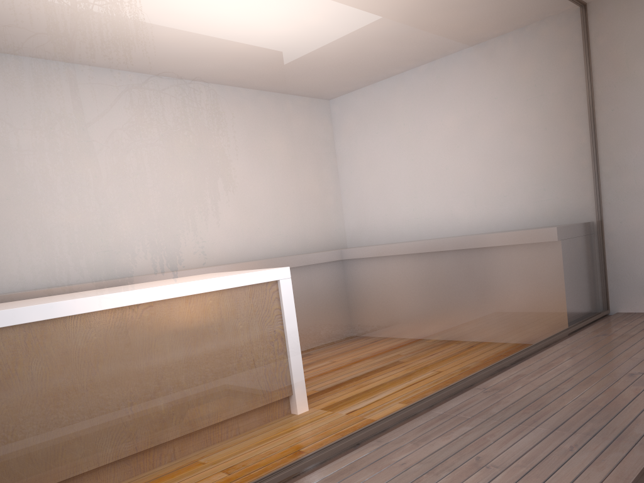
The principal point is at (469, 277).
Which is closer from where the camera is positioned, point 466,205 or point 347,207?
point 347,207

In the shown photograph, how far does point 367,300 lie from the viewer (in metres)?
2.30

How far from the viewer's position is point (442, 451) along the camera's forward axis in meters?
2.02

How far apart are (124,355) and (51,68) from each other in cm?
81

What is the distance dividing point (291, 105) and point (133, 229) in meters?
0.74

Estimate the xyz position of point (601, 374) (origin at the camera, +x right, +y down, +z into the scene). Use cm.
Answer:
(69, 50, 274)

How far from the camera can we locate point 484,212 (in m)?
3.00

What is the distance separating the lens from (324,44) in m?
2.14

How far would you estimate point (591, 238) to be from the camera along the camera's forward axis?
4130 millimetres

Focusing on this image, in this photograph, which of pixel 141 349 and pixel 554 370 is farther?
pixel 554 370

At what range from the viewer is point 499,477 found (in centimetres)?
177

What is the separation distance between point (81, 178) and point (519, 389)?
6.48 feet

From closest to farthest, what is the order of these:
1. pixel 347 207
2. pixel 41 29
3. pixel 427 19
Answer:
pixel 41 29
pixel 347 207
pixel 427 19

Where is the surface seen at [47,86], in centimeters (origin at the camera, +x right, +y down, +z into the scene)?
(-115, -51, 142)

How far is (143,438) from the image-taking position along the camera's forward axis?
158 cm

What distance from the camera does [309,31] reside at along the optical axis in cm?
209

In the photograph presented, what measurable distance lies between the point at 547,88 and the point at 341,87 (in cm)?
183

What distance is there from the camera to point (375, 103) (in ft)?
7.74

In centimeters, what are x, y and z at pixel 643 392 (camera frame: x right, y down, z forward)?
(80, 52, 240)

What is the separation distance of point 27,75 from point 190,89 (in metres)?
0.42

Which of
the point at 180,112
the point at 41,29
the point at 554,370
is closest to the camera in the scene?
the point at 41,29

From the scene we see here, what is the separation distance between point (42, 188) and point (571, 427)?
190 cm
